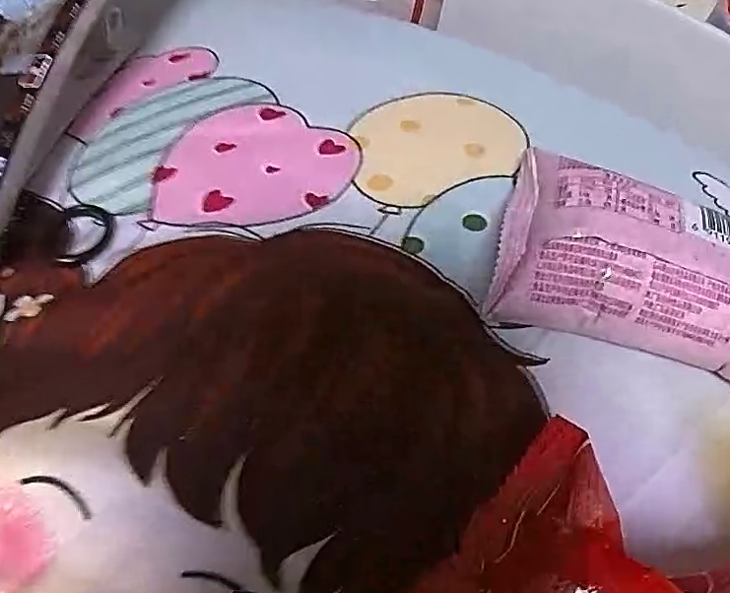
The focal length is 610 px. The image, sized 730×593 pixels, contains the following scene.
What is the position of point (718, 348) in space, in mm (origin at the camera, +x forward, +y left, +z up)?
(147, -97, -11)

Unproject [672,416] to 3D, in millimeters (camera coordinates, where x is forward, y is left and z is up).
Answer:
(154, -87, -32)

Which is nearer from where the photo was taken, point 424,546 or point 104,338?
point 424,546

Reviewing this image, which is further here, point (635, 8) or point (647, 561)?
point (635, 8)

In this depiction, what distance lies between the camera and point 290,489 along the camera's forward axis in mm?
136

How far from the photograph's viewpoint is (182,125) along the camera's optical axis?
20.6cm

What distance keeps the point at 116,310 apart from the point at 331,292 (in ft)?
0.201

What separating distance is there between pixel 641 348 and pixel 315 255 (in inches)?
3.84

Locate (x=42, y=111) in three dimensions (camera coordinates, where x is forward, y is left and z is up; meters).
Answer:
(0.171, 0.106, 0.064)

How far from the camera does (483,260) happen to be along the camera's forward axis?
0.179 meters

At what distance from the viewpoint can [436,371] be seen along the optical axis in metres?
0.156

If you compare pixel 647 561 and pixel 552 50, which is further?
pixel 552 50

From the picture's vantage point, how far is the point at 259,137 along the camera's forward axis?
203 mm

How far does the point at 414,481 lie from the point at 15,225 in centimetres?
15.5

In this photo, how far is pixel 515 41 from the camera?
0.917ft

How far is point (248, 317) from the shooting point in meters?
0.162

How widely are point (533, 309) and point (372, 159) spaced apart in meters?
0.079

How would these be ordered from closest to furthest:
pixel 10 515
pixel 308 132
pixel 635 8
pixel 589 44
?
1. pixel 10 515
2. pixel 308 132
3. pixel 635 8
4. pixel 589 44

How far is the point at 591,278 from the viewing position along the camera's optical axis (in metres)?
0.149

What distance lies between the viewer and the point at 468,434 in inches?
5.78

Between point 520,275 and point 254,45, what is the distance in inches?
6.20

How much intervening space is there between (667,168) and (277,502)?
7.40 inches

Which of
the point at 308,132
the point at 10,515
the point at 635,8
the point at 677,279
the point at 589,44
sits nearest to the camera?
the point at 10,515
